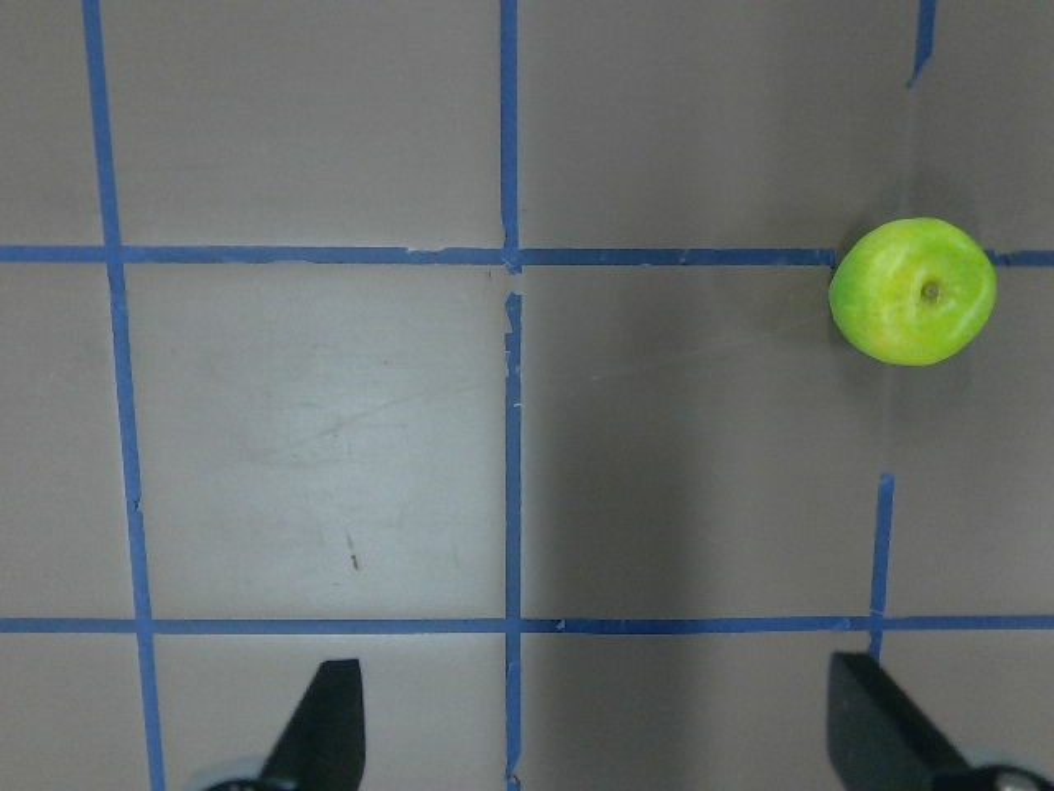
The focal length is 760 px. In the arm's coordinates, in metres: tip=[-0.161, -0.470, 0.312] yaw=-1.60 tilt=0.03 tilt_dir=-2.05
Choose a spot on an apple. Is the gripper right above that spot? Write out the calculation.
Apple: pixel (913, 289)
Spot straight below the gripper: (539, 425)
Gap right in the picture: about 0.196 m
Gap up in the picture: about 0.080 m
Picture right, in the arm's axes = (cos(yaw), sin(yaw)) = (cos(-1.60), sin(-1.60)) = (-0.029, -1.000)
Picture up, in the arm's axes = (-sin(yaw), cos(yaw)) = (1.000, -0.029)
Move = gap right * picture right + gap up * picture up = 0.196 * (-0.029, -1.000) + 0.080 * (1.000, -0.029) = (0.074, -0.198) m
New position = tip + move = (-0.161, -0.470) + (0.074, -0.198) = (-0.087, -0.668) m
Distance to move = sqrt(0.074^2 + (-0.198)^2) = 0.211 m
Lined up (within 0.02 m)? 0.211 >= 0.02, so no
